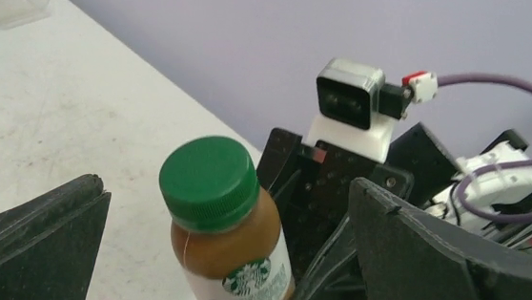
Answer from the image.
Distance from the fingertips to the green cap: 15 millimetres.
